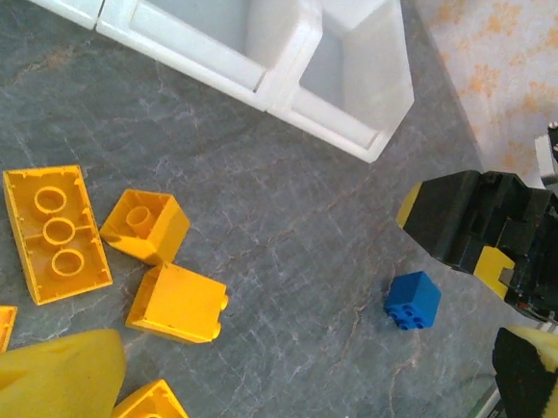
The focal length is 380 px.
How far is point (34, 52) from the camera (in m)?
0.219
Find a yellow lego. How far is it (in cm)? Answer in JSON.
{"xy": [63, 258], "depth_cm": 17.8}
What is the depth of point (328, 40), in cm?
41.1
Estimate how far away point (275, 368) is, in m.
0.253
